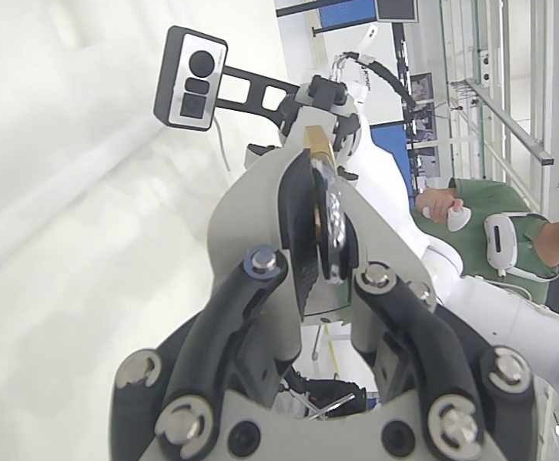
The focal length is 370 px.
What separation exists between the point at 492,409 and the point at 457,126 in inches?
223.34

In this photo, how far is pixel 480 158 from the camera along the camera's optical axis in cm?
495.7

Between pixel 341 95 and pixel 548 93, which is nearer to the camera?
pixel 341 95

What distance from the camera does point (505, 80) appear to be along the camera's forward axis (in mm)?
4453

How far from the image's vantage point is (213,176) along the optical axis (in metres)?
0.517

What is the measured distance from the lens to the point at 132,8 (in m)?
0.335

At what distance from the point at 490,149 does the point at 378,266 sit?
18.612 feet

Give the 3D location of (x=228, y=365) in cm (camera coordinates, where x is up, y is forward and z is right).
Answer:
(-2.6, 7.8, -1.0)

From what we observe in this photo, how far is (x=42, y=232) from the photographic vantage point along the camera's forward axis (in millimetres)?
277

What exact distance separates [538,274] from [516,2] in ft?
15.563

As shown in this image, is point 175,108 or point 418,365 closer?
point 418,365

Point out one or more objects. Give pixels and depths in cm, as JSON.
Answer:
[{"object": "silver shackle", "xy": [336, 218], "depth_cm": 10.7}]

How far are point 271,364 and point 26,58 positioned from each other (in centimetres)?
26.2

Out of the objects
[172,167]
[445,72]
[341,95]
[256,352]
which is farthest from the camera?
[445,72]

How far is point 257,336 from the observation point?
91 millimetres

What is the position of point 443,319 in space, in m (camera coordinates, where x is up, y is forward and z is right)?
(-0.020, 0.083, 0.037)

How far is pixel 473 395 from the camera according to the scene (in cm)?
6.4

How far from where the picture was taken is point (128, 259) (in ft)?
1.187
